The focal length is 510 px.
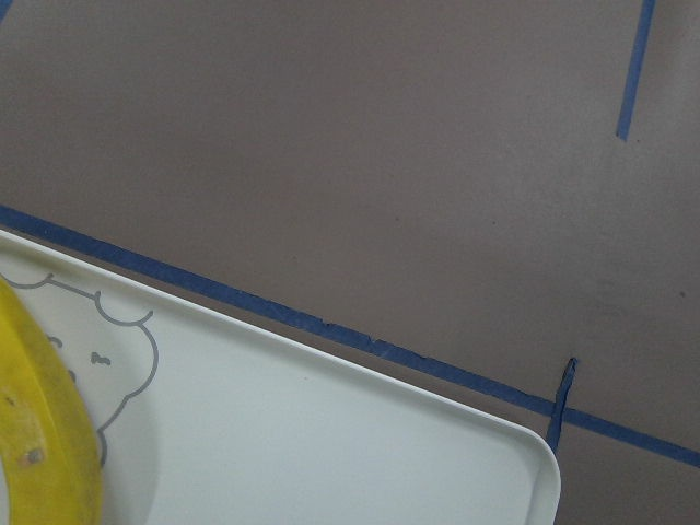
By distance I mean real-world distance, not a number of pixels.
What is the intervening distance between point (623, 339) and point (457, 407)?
137mm

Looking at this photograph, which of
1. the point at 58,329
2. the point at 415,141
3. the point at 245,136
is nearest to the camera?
the point at 58,329

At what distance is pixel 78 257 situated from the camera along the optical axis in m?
0.278

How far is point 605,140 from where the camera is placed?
0.373 metres

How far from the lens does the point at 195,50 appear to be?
310mm

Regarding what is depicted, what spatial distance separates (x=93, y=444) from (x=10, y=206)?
0.135 meters

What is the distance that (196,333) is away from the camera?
28.4 cm

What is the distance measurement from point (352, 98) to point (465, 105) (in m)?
0.080

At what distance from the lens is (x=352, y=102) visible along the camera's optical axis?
1.081 feet

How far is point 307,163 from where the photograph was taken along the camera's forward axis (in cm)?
31.6

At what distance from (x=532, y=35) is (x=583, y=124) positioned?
0.075m

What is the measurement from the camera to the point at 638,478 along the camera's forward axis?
33.9 centimetres

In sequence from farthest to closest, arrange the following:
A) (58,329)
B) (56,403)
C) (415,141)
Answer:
(415,141) > (58,329) > (56,403)

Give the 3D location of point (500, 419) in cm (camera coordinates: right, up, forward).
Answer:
(9.2, -9.5, 31.2)

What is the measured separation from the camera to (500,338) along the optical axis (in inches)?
12.99

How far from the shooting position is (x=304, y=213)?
31.1cm

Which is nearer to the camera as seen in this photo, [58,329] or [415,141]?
[58,329]

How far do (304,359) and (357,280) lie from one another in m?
0.057

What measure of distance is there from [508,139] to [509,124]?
1.1 centimetres

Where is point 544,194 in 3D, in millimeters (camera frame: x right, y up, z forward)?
(134, 50, 354)

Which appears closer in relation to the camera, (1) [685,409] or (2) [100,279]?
(2) [100,279]

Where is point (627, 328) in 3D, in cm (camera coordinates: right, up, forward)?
(19.3, -4.4, 35.4)

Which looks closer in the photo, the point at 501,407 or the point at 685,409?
the point at 501,407
